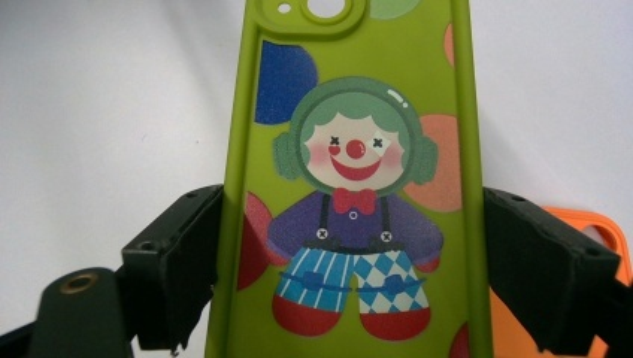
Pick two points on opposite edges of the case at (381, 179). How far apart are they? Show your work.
Actual size ~ 6.6 cm
Opposite edges: (226, 179), (479, 179)
Size in the image = 479 - 226 = 253 px
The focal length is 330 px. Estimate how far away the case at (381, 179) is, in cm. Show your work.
Depth = focal length * actual size / size in the image = 330 * 6.6 / 253 = 8.6 cm
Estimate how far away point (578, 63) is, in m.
0.213
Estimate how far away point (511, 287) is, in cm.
7.2
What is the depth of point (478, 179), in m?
0.083
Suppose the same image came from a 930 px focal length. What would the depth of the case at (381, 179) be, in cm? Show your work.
Depth = focal length * actual size / size in the image = 930 * 6.6 / 253 = 24.3 cm
